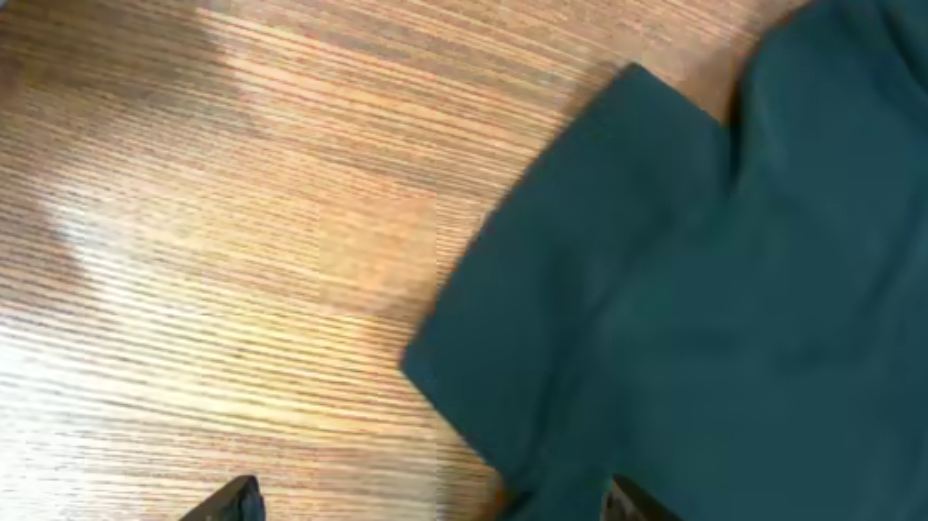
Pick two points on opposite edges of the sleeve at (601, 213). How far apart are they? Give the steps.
Actual size ~ 17.4 cm
Opposite edges: (457, 426), (681, 97)
Size in the image = sqrt((681 - 457)**2 + (426 - 97)**2) = 398 px
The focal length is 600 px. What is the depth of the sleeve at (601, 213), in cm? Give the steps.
Distance = focal length * actual size / size in the image = 600 * 17.4 / 398 = 26.2 cm
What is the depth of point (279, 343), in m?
0.21
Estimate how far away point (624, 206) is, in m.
0.26
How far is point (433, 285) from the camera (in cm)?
23.1
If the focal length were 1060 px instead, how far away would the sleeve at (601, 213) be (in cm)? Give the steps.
Distance = focal length * actual size / size in the image = 1060 * 17.4 / 398 = 46.3 cm
